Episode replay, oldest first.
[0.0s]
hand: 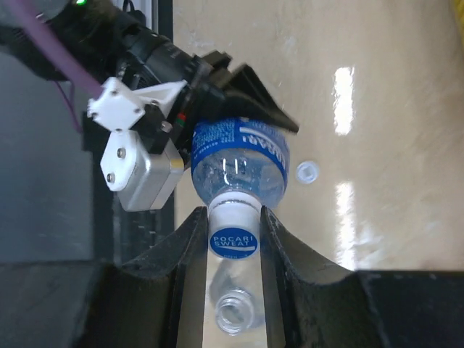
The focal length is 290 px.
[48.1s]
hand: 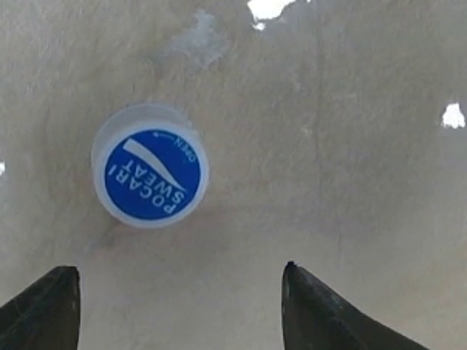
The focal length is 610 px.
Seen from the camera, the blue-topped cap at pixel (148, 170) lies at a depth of fifteen centimetres.
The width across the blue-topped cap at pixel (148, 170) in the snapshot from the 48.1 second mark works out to three centimetres.
